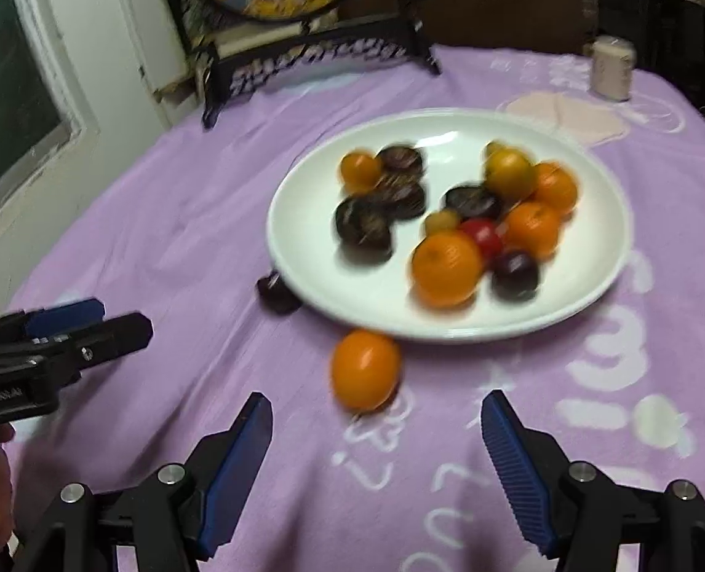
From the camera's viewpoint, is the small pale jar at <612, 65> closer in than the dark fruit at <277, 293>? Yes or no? No
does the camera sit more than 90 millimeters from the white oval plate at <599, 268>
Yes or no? Yes
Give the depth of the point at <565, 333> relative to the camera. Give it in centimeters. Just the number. 19.4
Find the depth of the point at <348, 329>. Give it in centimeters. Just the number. 23.0
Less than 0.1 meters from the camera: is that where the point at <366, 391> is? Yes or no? No
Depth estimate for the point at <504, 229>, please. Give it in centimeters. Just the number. 23.0
